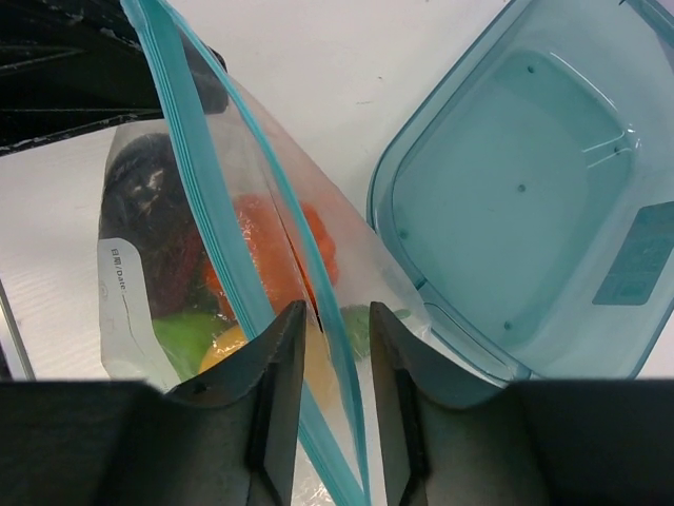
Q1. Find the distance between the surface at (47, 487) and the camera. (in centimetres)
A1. Approx. 2.9 cm.

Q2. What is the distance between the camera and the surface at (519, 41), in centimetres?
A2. Approx. 41.1 cm.

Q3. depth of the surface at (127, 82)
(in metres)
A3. Approx. 0.115 m.

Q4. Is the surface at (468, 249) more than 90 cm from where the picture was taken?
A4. No.

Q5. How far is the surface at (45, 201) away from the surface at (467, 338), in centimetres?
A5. Approx. 32.1 cm.

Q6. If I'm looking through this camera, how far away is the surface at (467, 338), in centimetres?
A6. Approx. 27.9 cm.

